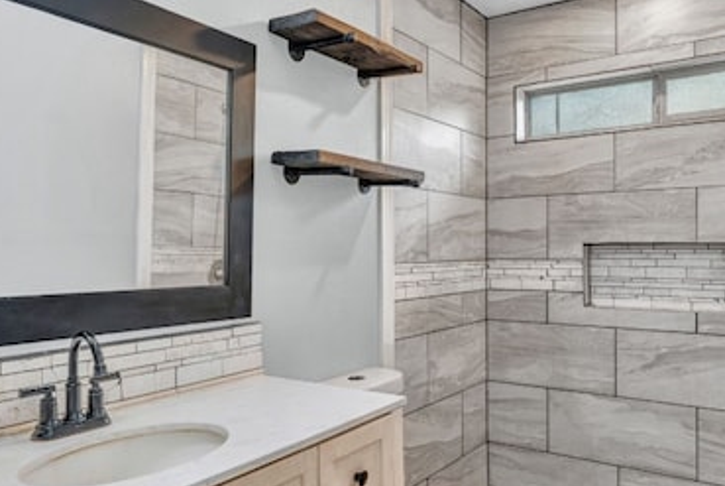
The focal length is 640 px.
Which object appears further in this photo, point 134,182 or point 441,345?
point 441,345

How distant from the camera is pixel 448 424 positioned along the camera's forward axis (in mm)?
2854

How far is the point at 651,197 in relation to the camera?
9.39ft

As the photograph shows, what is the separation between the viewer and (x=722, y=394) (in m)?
2.69

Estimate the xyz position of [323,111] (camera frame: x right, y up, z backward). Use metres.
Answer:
(-0.14, 0.44, -2.17)

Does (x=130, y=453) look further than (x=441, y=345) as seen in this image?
No

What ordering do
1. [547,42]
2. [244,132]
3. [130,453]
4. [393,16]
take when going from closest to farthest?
[130,453] → [244,132] → [393,16] → [547,42]

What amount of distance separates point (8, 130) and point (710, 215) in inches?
103

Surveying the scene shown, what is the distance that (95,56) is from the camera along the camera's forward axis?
146cm

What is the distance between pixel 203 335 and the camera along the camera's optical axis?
167cm

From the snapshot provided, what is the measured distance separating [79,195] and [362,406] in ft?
2.64

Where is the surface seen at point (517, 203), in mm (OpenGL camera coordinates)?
(756, 190, -3184)

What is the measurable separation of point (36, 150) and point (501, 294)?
237 cm

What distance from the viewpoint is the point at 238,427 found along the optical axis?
1.30 metres

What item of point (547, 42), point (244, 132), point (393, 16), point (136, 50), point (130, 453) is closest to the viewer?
point (130, 453)

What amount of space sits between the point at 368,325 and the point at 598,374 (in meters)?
1.24

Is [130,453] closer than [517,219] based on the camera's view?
Yes

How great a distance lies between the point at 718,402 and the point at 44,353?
258 cm

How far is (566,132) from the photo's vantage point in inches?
122

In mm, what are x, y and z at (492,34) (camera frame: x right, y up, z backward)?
(649, 1049, -3294)

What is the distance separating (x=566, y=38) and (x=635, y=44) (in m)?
0.31

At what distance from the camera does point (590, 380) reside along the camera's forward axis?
2962 millimetres

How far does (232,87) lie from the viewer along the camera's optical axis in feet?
5.89
